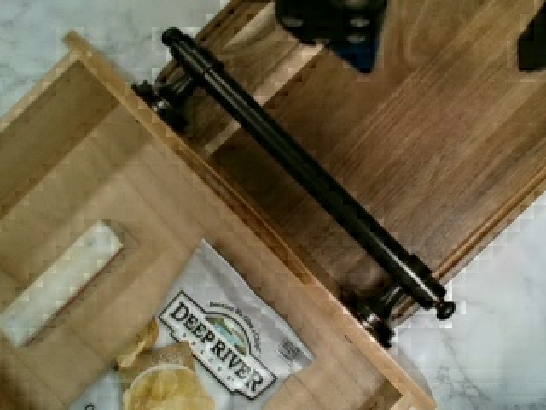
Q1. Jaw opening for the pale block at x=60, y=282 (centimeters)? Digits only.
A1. 2.9

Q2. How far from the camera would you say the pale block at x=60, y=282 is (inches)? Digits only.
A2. 16.1

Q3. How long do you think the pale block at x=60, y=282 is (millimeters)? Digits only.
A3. 114

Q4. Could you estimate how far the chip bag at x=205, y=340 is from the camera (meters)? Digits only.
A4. 0.403

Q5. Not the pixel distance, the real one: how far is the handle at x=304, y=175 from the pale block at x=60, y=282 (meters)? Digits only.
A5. 0.209

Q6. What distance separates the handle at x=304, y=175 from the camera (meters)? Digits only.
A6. 0.388

